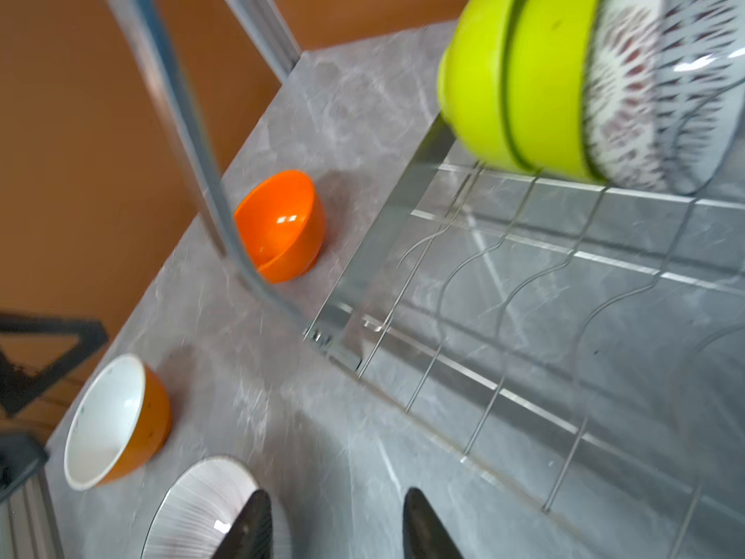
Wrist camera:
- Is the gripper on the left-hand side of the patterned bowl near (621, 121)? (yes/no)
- yes
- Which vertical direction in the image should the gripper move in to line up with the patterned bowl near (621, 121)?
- up
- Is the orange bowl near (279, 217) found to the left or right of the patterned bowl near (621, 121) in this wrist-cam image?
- left
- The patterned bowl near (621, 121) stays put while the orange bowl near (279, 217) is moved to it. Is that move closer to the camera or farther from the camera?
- closer
